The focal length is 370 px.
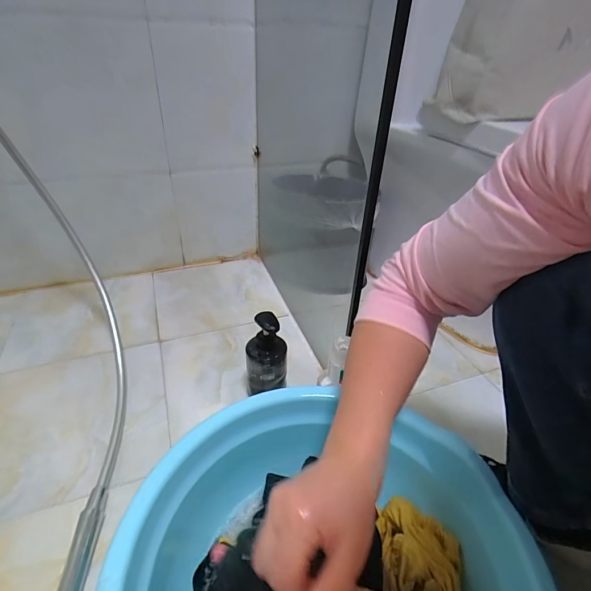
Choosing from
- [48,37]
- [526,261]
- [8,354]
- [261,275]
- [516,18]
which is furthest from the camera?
[261,275]

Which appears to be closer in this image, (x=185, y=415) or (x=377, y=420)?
(x=377, y=420)

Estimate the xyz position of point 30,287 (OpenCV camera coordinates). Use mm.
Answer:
(-664, -19, 916)

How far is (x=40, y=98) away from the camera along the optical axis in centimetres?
81.4

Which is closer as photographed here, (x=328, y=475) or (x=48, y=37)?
(x=328, y=475)

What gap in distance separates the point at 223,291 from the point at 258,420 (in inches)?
19.72

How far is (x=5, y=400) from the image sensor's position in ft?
2.130

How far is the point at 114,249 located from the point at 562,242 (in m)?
0.904

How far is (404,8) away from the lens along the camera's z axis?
0.371 metres

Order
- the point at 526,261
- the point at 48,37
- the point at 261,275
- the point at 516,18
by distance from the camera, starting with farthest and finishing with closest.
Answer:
the point at 261,275 → the point at 48,37 → the point at 516,18 → the point at 526,261

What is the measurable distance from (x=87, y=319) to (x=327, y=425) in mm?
609

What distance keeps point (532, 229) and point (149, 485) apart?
420 mm

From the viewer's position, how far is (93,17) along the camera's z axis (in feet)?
1.998

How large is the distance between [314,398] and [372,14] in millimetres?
928

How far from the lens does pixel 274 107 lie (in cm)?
97.0

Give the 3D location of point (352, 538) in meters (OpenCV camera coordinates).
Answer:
(0.040, 0.170, 0.256)

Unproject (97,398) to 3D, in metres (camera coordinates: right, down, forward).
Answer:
(-0.353, 0.183, 0.652)

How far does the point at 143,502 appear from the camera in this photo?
368mm

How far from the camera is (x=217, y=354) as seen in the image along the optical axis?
2.416ft

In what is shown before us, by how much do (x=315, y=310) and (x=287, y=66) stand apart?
21.72 inches

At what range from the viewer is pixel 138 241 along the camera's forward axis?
35.74 inches

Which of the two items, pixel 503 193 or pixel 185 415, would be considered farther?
pixel 185 415

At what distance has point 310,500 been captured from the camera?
263 millimetres
